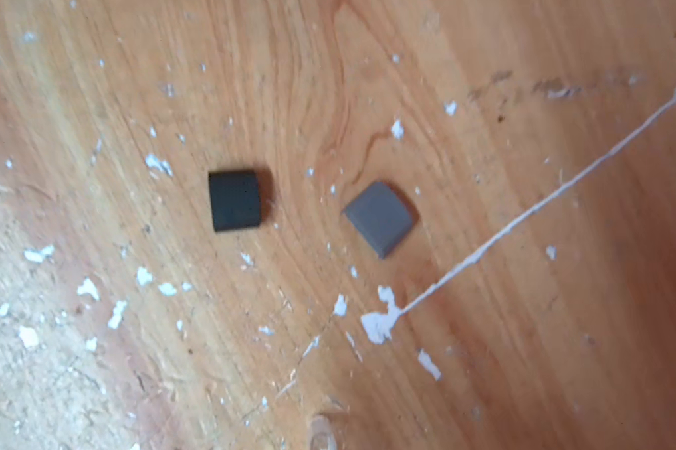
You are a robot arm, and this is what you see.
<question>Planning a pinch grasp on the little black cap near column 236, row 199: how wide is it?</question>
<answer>The little black cap near column 236, row 199 is approximately 16 millimetres in width.</answer>
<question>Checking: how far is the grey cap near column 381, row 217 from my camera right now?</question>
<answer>The distance from the camera to the grey cap near column 381, row 217 is 139 millimetres.</answer>
